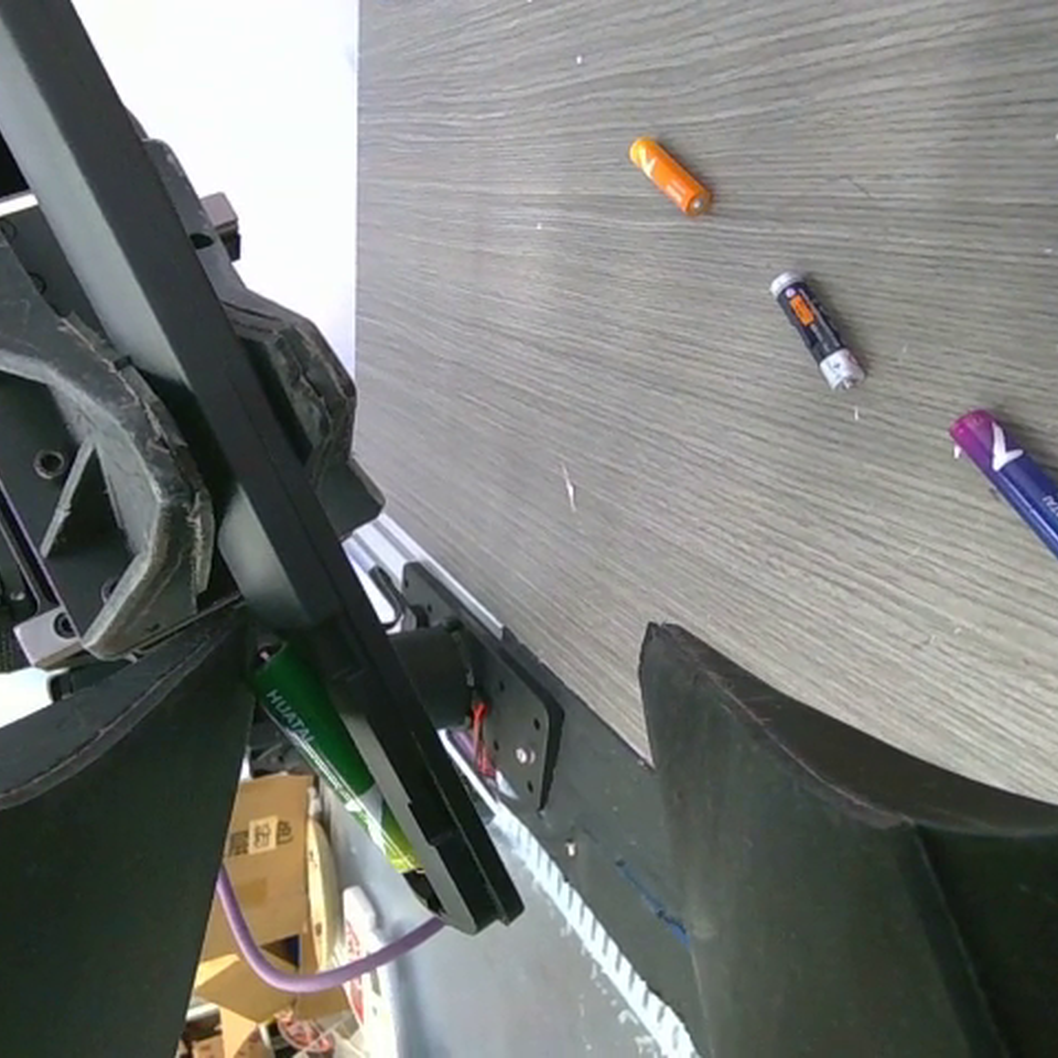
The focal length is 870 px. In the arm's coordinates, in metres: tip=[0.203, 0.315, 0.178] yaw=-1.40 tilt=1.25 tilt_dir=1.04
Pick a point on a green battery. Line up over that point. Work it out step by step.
Green battery: at (292, 693)
Spot straight below the gripper: (1043, 549)
Gap right in the image ≈ 0.007 m (as if seen from straight overhead; perspective puts the point's pixel left of the landing spot)
Gap up in the image ≈ -0.003 m
Image right, in the arm's axes = (cos(yaw), sin(yaw)) = (cos(-1.40), sin(-1.40)) = (0.170, -0.985)
Image up, in the arm's axes = (-sin(yaw), cos(yaw)) = (0.985, 0.170)
Move = gap right × image right + gap up × image up = 0.007 × (0.170, -0.985) + (-0.003) × (0.985, 0.170) = (-0.002, -0.007) m
Target = tip + move = (0.203, 0.315) + (-0.002, -0.007) = (0.201, 0.308) m
Length of the move = √((-0.002)² + (-0.007)²) = 0.007 m
Already lined up (within 0.02 m)? 0.007 < 0.02, so yes
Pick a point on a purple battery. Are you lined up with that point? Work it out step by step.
Purple battery: at (1056, 519)
Spot straight below the gripper: (1043, 549)
Gap right in the image ≈ 0.007 m
Gap up in the image ≈ 0.010 m
Image right, in the arm's axes = (cos(yaw), sin(yaw)) = (cos(-1.40), sin(-1.40)) = (0.170, -0.985)
Image up, in the arm's axes = (-sin(yaw), cos(yaw)) = (0.985, 0.170)
Move = gap right × image right + gap up × image up = 0.007 × (0.170, -0.985) + 0.010 × (0.985, 0.170) = (0.011, -0.005) m
Target = tip + move = (0.203, 0.315) + (0.011, -0.005) = (0.214, 0.310) m
Length of the move = √(0.011² + (-0.005)²) = 0.012 m
Lined up (within 0.02 m)? 0.012 < 0.02, so yes
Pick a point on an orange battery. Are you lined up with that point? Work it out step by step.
Orange battery: at (677, 186)
Spot straight below the gripper: (1043, 549)
Gap right in the image ≈ -0.135 m
Gap up in the image ≈ 0.104 m
Image right, in the arm's axes = (cos(yaw), sin(yaw)) = (cos(-1.40), sin(-1.40)) = (0.170, -0.985)
Image up, in the arm's axes = (-sin(yaw), cos(yaw)) = (0.985, 0.170)
Move = gap right × image right + gap up × image up = -0.135 × (0.170, -0.985) + 0.104 × (0.985, 0.170) = (0.079, 0.151) m
Target = tip + move = (0.203, 0.315) + (0.079, 0.151) = (0.282, 0.466) m
Length of the move = √(0.079² + 0.151²) = 0.170 m
Lined up (within 0.02 m)? 0.170 ≥ 0.02, so no
